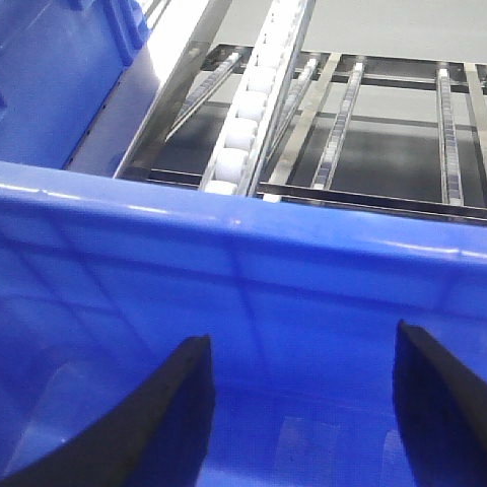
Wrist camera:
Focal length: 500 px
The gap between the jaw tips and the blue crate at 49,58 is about 0.324 metres.
